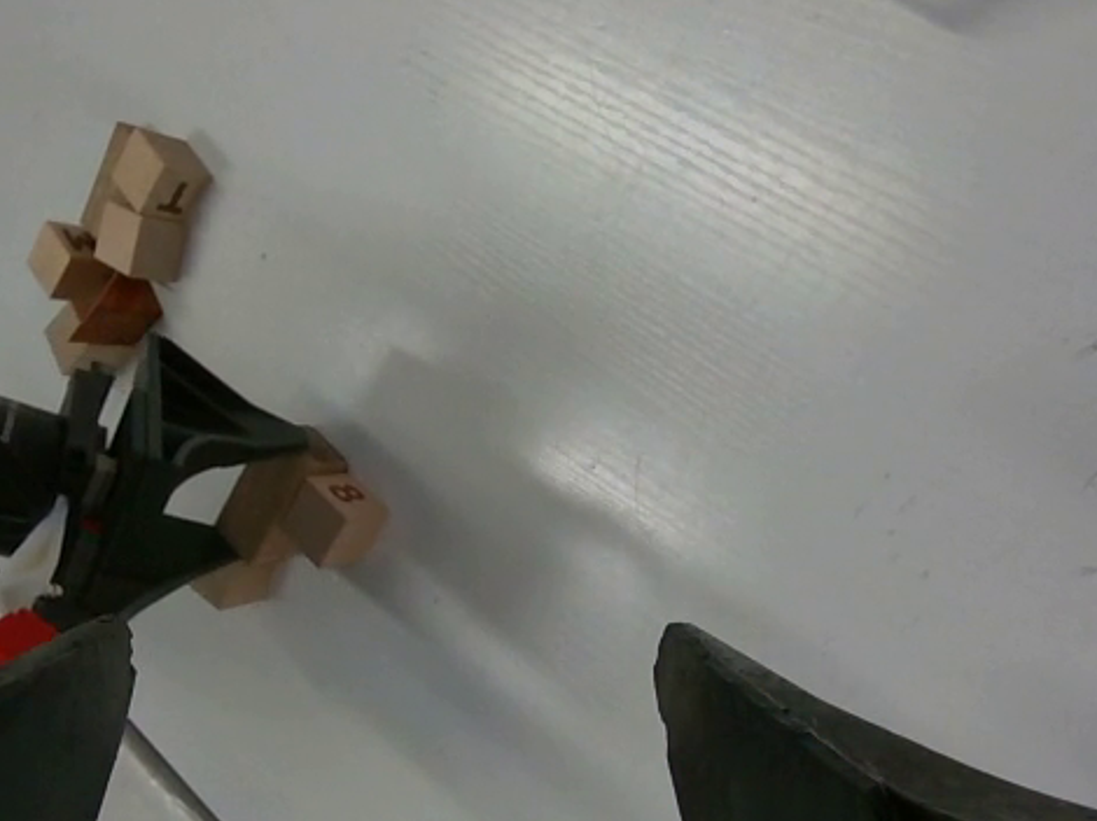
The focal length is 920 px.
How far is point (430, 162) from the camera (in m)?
0.379
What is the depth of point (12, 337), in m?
0.565
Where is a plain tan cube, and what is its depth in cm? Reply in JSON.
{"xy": [159, 173], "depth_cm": 43.2}
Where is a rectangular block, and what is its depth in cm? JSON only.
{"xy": [337, 518], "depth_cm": 39.0}
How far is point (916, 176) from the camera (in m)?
0.280
